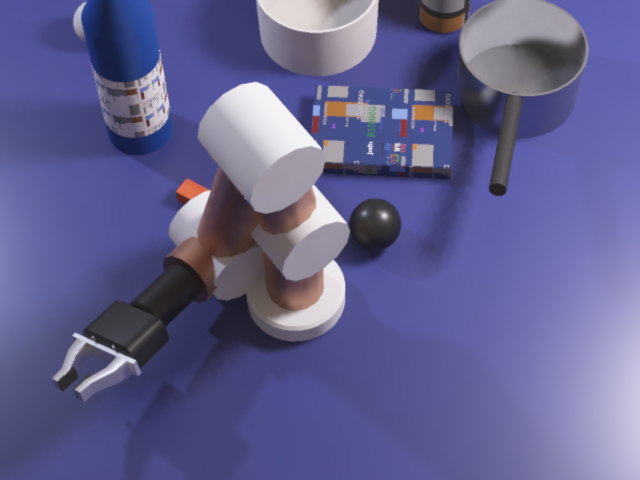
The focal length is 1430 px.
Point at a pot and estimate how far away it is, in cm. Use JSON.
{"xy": [520, 64], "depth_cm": 199.2}
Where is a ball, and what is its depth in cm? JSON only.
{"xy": [375, 224], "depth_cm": 178.5}
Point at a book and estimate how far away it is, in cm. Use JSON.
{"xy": [384, 131], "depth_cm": 190.7}
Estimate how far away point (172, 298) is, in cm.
168.3
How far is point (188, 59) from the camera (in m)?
2.012
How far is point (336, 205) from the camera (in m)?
1.875
